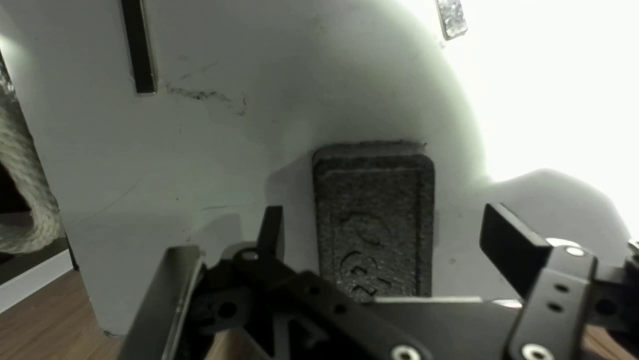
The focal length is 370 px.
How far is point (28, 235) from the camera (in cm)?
25.1
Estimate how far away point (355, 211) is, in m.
0.148
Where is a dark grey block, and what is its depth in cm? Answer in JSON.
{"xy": [373, 176], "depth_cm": 14.3}
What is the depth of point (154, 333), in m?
0.081
